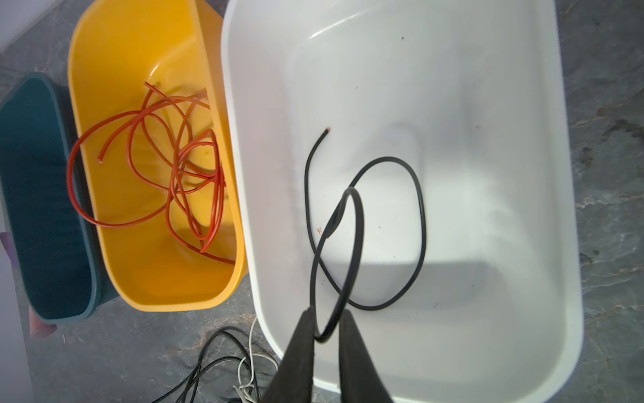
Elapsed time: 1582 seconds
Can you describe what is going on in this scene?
A dark gripper reaches in from the bottom of the view over a white bin, with a black cable looping up near its fingers and lying in the bin. To the left are a yellow bin holding tangled red-orange cables and a dark teal bin. More black and white cables lie on the grey surface below.
Can you estimate how far point column 345, row 360 is from the white bin @ column 488, row 87?
About 6.1 inches.
I need to know if point column 61, row 250 is closer than 20 inches to the camera. True or false?
True.
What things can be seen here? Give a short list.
White, yellow and teal bins; red-orange, black and white cables; dark gripper fingers
how far apart point column 61, row 250 and point column 575, row 226
About 19.9 inches.
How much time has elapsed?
1582 seconds
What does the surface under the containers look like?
Grey with mottled, stone-like markings
Range to the white bin @ column 488, row 87?
About 5.3 inches.
